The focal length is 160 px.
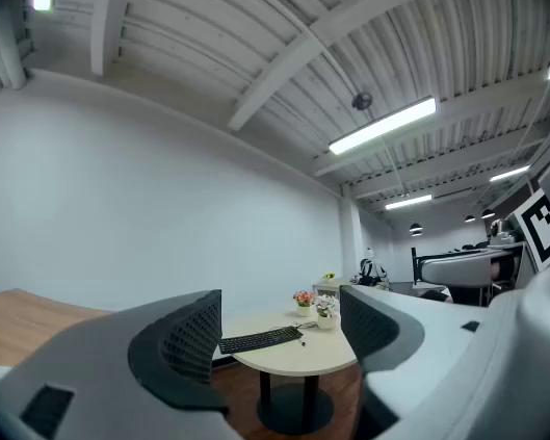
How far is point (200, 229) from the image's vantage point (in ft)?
4.74

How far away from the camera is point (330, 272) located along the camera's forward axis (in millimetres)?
2868

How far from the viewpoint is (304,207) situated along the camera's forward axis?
2.60 meters

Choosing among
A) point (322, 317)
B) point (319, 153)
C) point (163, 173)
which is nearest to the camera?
point (322, 317)

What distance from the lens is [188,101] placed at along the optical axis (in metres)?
1.35

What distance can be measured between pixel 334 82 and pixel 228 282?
8.071 feet

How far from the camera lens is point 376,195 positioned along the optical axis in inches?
178.98

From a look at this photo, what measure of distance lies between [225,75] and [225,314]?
2511 mm

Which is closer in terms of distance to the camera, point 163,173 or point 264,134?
point 163,173

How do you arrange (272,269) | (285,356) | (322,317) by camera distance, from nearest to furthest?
(285,356), (322,317), (272,269)

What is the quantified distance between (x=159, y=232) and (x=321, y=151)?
8.706ft

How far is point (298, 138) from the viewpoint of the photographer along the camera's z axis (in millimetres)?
2302

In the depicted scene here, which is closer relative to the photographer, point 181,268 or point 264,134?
point 181,268

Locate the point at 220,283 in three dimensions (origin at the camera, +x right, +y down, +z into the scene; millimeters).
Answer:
(-546, 640, 1499)

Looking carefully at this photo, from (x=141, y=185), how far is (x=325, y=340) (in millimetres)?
1742

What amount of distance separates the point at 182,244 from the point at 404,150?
3.83 m

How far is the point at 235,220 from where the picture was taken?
1.72 m

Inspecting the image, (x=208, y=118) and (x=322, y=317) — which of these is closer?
(x=322, y=317)

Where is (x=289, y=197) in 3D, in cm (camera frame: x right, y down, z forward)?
(22.4, -35.5, 239.3)

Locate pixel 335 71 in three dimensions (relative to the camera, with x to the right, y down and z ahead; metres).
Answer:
(0.610, -1.559, 1.172)

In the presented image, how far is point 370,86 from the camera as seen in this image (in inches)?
50.16

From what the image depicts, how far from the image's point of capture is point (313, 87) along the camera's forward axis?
1414mm

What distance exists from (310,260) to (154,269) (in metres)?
2.11
